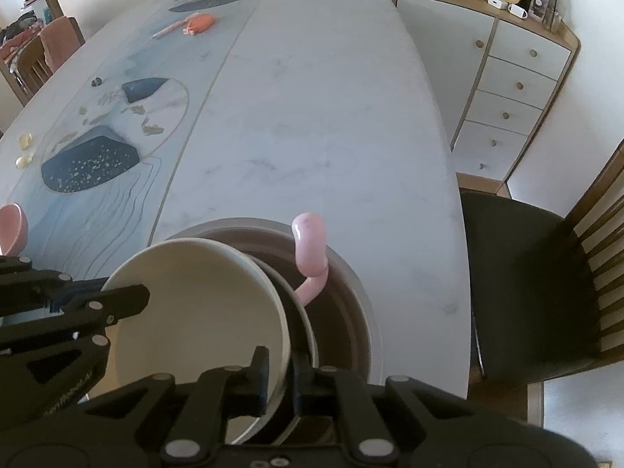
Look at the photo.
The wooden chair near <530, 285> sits 0.555 m from the camera.
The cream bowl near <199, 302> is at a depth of 0.167 m.
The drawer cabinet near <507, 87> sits 0.710 m from the camera.
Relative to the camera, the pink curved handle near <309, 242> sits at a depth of 0.173 m.
